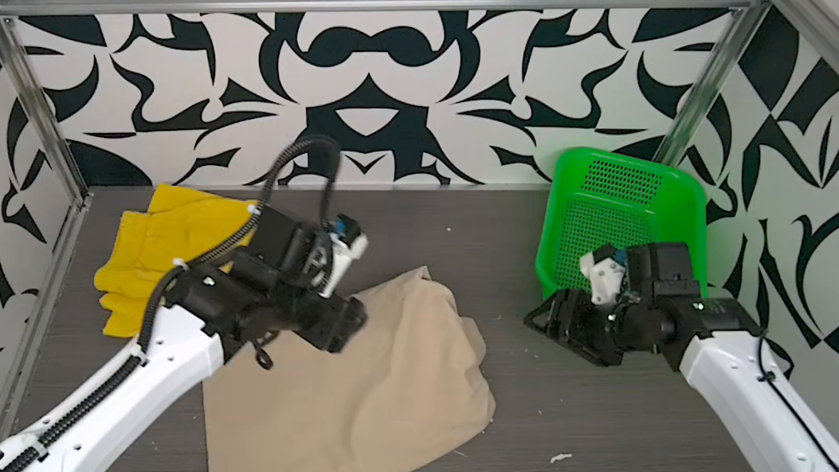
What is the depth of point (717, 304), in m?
0.60
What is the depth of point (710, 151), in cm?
110.6
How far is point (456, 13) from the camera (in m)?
1.00
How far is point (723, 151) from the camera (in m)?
1.06
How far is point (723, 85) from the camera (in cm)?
106.8
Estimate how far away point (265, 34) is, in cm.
103.3
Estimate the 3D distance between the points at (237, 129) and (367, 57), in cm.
28.9
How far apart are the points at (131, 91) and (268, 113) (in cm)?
25.2
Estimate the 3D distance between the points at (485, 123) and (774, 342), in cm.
60.6
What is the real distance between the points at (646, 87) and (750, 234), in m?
0.32
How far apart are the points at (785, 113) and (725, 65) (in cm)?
15.9
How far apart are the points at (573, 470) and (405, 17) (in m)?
0.76
